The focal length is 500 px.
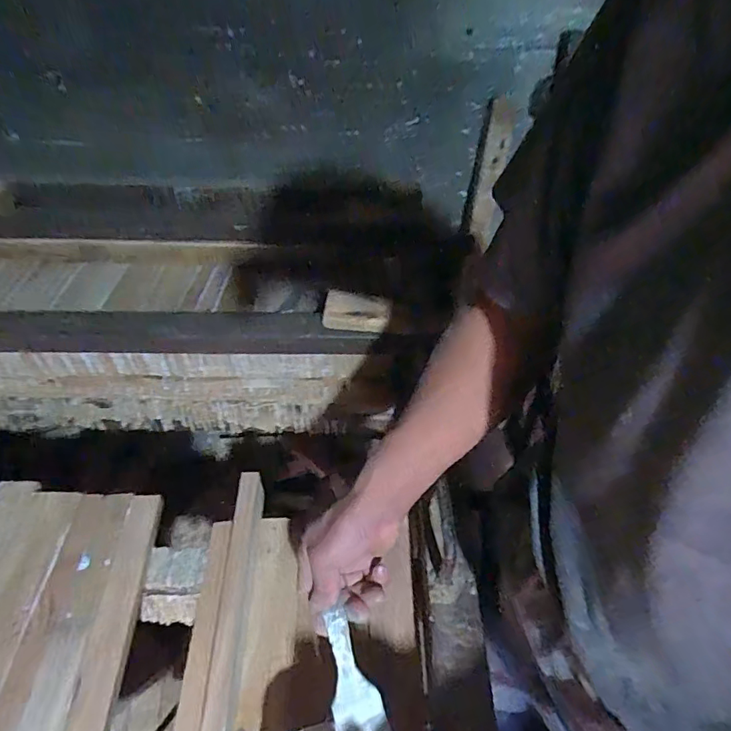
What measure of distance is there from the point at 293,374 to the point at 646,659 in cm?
63.2

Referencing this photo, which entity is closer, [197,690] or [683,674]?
[683,674]

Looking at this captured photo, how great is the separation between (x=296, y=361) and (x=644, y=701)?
628mm

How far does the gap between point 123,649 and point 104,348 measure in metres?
0.439

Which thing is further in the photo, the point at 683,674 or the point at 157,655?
the point at 157,655

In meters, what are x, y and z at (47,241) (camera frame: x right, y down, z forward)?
(-0.640, -0.249, 1.003)

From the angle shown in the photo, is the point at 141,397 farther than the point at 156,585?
Yes

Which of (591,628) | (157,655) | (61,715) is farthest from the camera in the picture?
(157,655)

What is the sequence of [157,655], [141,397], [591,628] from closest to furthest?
[591,628], [141,397], [157,655]

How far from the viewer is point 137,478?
4.044 feet

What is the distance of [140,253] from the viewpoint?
1.038 m

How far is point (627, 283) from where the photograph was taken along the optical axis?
24.4 centimetres

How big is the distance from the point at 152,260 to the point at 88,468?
0.522 meters

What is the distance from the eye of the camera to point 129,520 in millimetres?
648

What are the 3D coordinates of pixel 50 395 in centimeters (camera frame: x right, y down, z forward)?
(-52.4, 4.9, 83.1)

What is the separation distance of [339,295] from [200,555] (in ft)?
1.363

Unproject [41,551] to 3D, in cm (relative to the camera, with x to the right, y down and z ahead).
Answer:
(-39.9, 22.9, 61.5)

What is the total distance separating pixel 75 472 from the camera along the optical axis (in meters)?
1.170

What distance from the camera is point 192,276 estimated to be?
987 millimetres

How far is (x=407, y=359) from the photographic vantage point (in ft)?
2.689

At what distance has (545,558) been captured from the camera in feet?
1.106

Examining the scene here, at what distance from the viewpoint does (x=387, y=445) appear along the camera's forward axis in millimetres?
448

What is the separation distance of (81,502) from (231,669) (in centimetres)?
30.1
